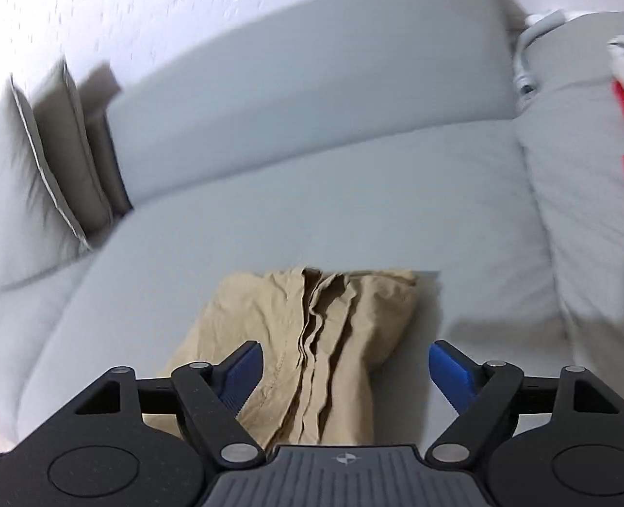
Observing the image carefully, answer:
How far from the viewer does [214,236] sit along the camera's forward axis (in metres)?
0.507

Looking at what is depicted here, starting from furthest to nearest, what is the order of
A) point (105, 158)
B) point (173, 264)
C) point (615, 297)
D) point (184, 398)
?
1. point (105, 158)
2. point (173, 264)
3. point (615, 297)
4. point (184, 398)

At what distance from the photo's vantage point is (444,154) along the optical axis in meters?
0.441

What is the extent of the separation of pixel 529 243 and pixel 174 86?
61.3 cm

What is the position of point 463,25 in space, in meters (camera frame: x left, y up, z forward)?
(-0.196, 0.310, 0.395)

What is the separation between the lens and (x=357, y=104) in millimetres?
515

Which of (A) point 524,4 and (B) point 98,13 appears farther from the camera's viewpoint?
(B) point 98,13

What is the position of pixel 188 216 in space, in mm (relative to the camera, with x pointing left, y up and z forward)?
(207, 61, 587)

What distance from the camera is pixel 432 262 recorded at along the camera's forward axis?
12.73 inches

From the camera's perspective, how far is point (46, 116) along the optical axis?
634 millimetres

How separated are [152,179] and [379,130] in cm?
48.1

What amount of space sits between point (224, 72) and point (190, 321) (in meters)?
0.402

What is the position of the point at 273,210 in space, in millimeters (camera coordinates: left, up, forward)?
(52, 58, 492)

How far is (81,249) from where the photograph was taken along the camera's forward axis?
2.353ft

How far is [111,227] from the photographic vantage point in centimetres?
75.1

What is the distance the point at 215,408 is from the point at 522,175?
1.316 ft

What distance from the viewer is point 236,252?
457 millimetres

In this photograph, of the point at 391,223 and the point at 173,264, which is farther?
the point at 173,264

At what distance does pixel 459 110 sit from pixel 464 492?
52.8cm

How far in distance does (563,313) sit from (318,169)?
0.387m

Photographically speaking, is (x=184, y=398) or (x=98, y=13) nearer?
(x=184, y=398)

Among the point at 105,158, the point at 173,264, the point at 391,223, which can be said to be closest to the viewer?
the point at 391,223

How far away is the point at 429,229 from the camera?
357 millimetres
